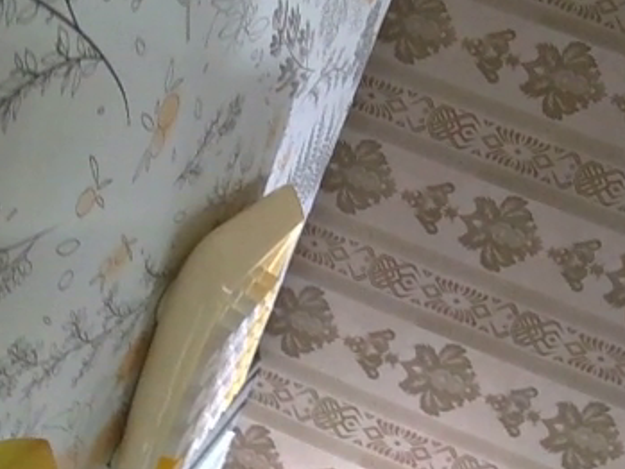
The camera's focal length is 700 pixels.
Quick check: how far is point <446, 457> from point <529, 401>, in centimeters? No need to be exact. Digits only. -> 9
Under 130 centimeters from the camera, point <529, 401>? -> Yes
At what distance from the camera does point <366, 111> appear, in centimeters? No need to be exact. Digits only. -> 61
please estimate depth for point <197, 299>
Answer in centimeters. No need to be exact. Digits only. -> 26
From the camera's point of view, is point <144, 51> more than 10 centimeters away? -> Yes
What distance separates point <566, 108> from the camera, in centimeters? No need to be exact. Digits only. -> 59
If you measured straight from point <197, 299> to point <144, 51> with a ruler, what would you get, in centimeters? No need to be exact. Digits only. -> 11
